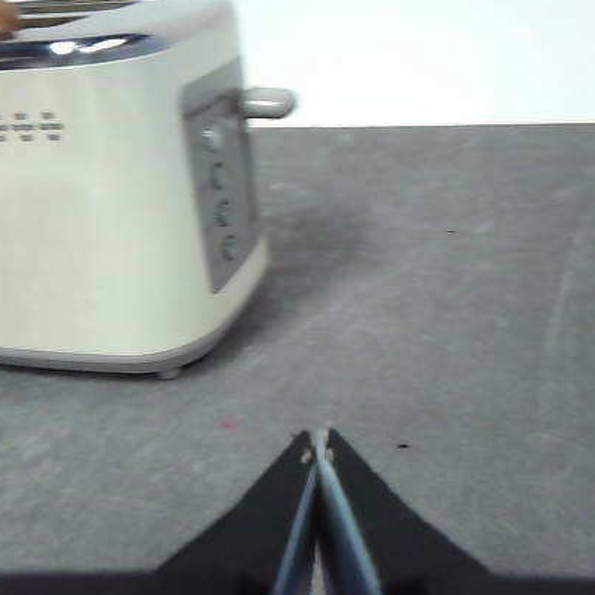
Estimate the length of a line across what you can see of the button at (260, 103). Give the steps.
True size ≈ 3.0 cm
Endpoints: (241, 103), (297, 103)
Size in pixels = 297 - 241 = 56 px
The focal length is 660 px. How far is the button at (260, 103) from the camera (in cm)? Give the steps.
Distance from the camera = focal length × true size / size in pixels = 660 × 3.0 / 56 = 35.4 cm
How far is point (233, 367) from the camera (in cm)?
37.7
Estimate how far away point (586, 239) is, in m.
0.48
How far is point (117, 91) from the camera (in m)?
0.28
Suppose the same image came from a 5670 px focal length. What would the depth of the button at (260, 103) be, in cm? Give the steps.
Distance from the camera = focal length × true size / size in pixels = 5670 × 3.0 / 56 = 303.8 cm
